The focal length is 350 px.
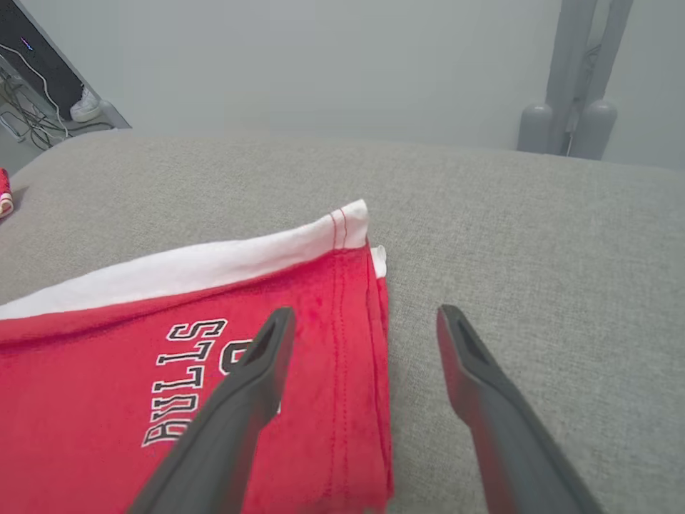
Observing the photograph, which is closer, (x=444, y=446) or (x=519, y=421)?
(x=519, y=421)

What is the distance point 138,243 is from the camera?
0.272 metres

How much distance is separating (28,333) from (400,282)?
0.604 ft

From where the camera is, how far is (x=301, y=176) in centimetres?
27.5

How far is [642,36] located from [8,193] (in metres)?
0.674

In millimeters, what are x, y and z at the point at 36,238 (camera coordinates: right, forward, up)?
(-277, 326, 17)

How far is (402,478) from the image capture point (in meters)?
0.124

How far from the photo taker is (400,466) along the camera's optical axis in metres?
0.127

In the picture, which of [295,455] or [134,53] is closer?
[295,455]

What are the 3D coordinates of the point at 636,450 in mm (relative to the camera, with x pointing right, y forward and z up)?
(103, 110, -68)

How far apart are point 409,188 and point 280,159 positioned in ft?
0.404

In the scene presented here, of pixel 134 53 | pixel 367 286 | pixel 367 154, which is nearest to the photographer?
pixel 367 286

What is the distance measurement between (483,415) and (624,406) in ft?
0.310

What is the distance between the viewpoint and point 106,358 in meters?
0.162

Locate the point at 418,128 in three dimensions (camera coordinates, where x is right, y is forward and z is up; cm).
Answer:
(11.8, 55.4, 19.9)

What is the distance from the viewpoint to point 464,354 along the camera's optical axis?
0.084m

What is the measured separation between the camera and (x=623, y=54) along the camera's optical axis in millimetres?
372

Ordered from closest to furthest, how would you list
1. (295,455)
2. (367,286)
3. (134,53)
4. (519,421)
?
(519,421), (295,455), (367,286), (134,53)

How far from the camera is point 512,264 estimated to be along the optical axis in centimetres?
17.3

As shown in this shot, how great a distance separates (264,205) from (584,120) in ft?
1.394

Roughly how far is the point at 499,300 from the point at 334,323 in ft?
0.261

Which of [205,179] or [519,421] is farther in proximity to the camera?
[205,179]

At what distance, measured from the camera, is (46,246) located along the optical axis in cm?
31.0
